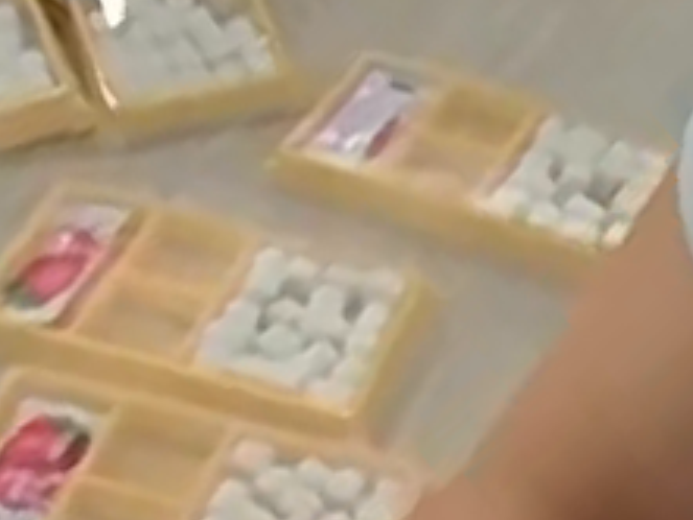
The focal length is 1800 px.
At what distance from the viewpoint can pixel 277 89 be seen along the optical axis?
659mm

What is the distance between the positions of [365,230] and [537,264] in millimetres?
60

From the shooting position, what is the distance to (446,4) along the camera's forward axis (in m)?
0.718

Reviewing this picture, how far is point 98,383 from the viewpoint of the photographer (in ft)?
1.748

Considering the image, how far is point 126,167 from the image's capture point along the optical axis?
24.56 inches

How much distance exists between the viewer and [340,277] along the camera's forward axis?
578 mm

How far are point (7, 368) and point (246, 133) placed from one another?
0.470 feet

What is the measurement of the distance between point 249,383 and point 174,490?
5.0 centimetres

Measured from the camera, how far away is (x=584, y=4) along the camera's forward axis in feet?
2.358

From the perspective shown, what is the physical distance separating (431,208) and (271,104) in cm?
8.1

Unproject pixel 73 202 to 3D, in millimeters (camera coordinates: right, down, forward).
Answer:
(-90, -19, 596)

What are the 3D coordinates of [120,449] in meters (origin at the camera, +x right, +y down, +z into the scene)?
(-0.064, 0.054, 0.514)

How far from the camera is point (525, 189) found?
2.022 feet

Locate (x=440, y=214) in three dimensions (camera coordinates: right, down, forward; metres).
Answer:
(0.032, -0.015, 0.608)

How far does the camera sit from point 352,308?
0.566 metres

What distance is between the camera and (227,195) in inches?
24.13

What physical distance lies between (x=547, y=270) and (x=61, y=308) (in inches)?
6.09

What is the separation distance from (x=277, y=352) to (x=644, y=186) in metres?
0.149
